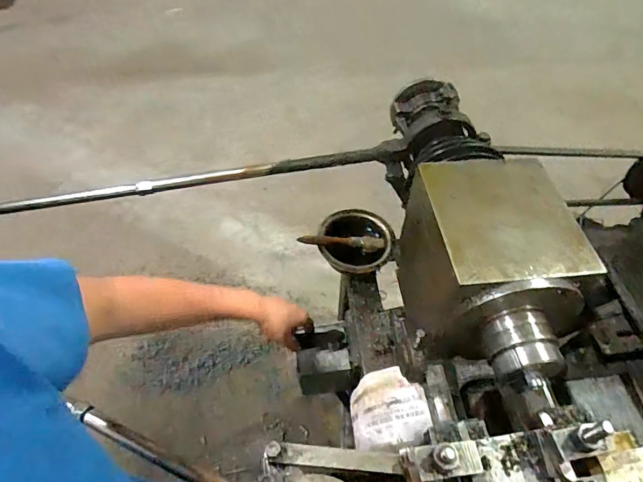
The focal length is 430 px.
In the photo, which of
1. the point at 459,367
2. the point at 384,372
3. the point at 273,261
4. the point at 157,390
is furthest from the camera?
the point at 273,261

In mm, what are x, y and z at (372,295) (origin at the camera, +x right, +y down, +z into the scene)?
(91, 96, 748)

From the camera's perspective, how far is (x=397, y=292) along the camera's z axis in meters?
0.736

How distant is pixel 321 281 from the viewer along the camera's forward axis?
1.639 m

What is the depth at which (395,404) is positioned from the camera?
1.957 feet

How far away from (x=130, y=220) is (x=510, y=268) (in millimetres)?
1570

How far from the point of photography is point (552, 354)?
395mm

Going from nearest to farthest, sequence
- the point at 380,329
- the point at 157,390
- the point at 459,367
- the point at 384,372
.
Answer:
the point at 459,367
the point at 384,372
the point at 380,329
the point at 157,390

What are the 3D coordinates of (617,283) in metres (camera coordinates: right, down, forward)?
(0.406, 0.058, 0.554)

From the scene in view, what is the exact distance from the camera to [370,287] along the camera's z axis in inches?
29.59

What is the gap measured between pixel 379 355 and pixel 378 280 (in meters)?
0.136

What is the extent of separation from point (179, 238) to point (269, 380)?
67.5 centimetres

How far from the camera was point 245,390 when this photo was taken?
134.0 centimetres

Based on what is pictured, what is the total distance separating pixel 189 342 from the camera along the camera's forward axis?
1458 mm

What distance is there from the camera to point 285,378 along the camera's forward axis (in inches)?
53.79

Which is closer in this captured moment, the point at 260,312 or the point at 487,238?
the point at 487,238

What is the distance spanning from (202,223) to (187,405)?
0.714 m

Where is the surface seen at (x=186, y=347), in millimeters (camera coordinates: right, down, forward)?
(-441, 351, 1446)

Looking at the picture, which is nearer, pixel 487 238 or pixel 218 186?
pixel 487 238

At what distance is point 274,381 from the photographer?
1358 millimetres

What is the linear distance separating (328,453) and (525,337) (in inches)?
8.72

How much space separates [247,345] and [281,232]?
1.635 feet

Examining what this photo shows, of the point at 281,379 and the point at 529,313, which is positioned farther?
the point at 281,379
